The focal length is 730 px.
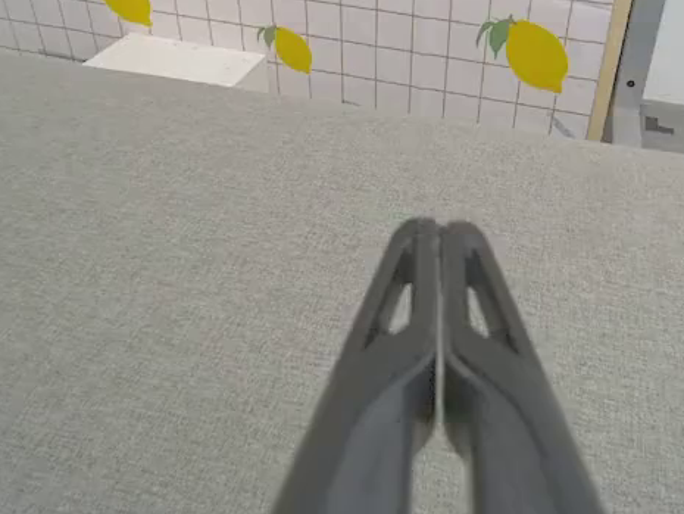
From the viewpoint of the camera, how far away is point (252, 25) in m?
0.982

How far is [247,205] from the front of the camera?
365 millimetres

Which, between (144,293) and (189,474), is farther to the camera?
(144,293)

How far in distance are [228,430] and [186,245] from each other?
0.104 meters

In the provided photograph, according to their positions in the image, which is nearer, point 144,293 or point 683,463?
point 683,463

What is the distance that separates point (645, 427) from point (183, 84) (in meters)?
0.354

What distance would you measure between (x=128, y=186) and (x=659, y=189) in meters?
0.282

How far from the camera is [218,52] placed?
1.010 m

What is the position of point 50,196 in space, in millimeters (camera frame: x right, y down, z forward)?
(-142, -30, 370)

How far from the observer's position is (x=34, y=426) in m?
0.270

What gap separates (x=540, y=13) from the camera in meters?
0.836

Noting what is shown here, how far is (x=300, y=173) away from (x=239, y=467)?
175 mm

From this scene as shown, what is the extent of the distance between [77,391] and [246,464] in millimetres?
71

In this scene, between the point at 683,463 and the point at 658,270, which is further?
the point at 658,270

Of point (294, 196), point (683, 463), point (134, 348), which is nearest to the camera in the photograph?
point (683, 463)

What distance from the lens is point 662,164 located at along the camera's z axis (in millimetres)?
407

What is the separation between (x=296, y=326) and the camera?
303 mm

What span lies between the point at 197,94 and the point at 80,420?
0.824ft

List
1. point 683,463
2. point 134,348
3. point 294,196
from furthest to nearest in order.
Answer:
1. point 294,196
2. point 134,348
3. point 683,463

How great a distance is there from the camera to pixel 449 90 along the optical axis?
944 millimetres

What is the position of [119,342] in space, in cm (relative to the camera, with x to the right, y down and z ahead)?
(-8.5, 3.2, 29.7)

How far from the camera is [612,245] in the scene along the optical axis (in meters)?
0.344

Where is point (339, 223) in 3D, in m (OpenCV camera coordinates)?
(0.000, -0.016, 0.354)
